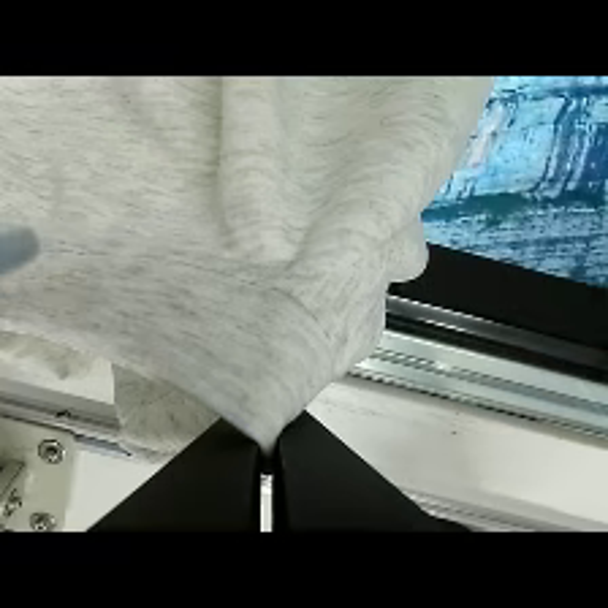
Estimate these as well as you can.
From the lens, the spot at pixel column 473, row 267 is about 15.8 inches away.
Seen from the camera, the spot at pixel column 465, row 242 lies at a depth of 15.5 inches.
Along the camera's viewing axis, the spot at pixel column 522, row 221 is 15.1 inches out.
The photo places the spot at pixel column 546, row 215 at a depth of 15.0 inches.
